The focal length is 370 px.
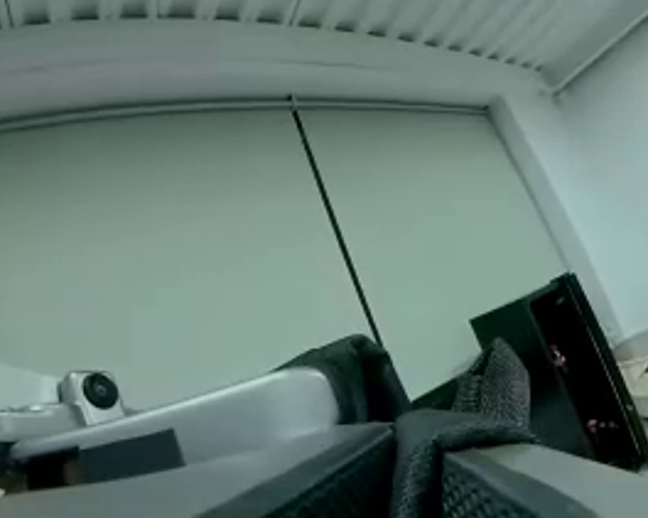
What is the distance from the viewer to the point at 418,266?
2.01 meters

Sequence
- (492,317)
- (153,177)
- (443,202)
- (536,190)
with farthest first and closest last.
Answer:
(536,190), (443,202), (153,177), (492,317)

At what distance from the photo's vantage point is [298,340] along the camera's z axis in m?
1.68

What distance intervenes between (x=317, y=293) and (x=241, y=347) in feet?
1.41

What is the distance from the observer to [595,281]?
2239 mm

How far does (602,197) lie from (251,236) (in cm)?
295.8

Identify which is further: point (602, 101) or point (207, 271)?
point (602, 101)

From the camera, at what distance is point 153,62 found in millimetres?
1635

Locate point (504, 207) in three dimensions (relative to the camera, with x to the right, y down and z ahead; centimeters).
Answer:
(129.4, -37.3, 244.5)

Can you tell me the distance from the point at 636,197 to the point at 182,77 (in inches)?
143.01

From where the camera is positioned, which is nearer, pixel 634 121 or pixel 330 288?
pixel 330 288

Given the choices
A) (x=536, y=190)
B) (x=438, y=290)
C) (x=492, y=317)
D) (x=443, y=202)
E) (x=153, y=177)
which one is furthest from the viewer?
(x=536, y=190)

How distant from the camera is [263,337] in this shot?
1.64 meters

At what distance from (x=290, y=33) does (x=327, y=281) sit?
143.7cm

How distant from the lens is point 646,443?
1.25 metres

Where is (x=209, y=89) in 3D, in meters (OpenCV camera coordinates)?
(-0.631, -0.884, 1.884)

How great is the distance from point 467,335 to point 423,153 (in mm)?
1237

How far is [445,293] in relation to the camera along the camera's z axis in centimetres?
199.9

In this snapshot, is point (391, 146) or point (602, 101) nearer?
point (391, 146)

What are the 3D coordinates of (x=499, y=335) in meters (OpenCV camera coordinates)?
(0.776, 0.355, 1.527)

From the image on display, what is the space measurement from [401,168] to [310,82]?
2.497 feet

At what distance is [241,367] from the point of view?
1565 millimetres

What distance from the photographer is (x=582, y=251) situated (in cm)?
229.2
